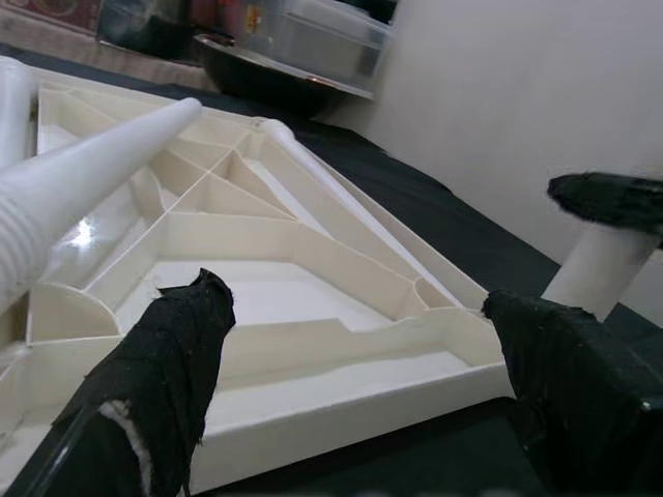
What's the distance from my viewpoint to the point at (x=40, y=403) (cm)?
13.9cm.
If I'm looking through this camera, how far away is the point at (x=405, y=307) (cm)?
27.3cm.
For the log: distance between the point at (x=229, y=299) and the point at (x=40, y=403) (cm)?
9.0cm.
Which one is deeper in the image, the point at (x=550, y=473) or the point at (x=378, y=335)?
The point at (x=378, y=335).
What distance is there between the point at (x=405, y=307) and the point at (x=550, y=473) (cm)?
20.2cm.
